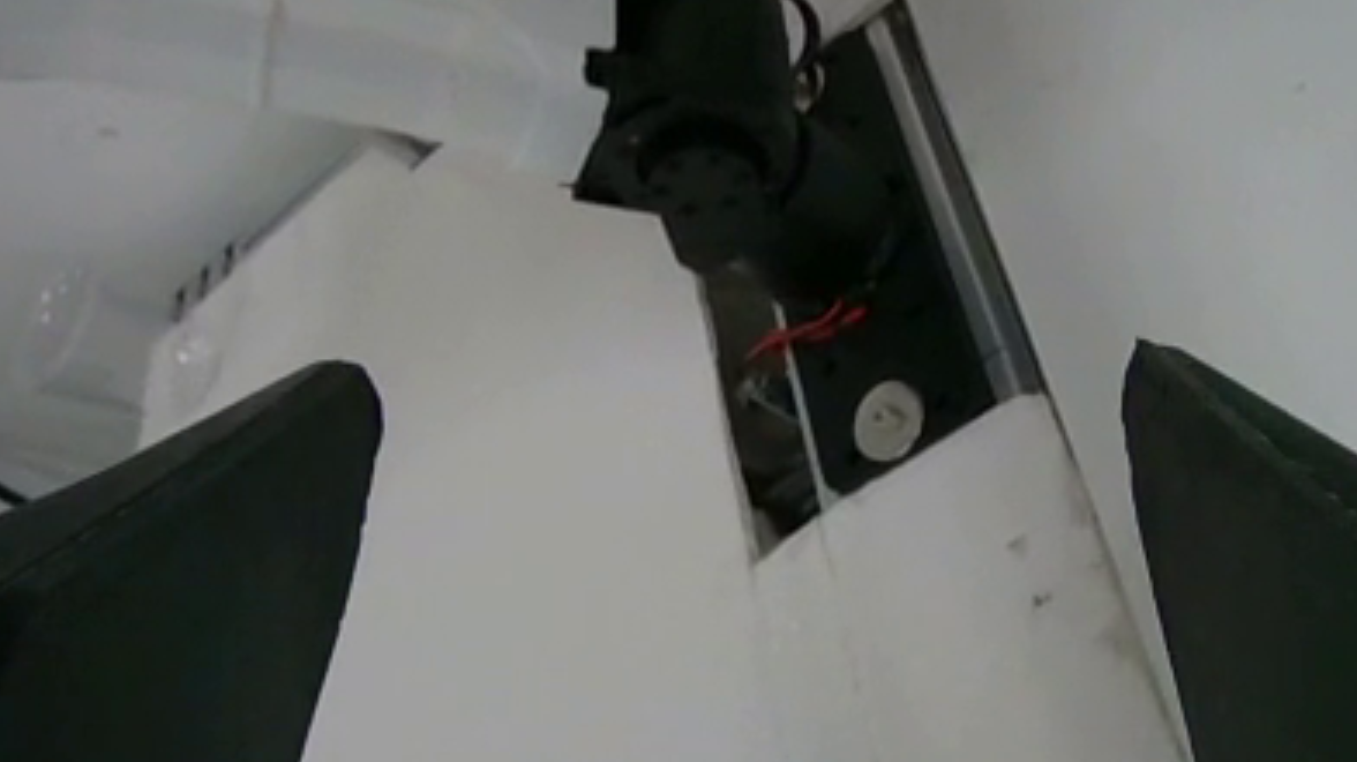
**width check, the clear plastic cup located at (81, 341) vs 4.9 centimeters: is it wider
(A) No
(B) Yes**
B

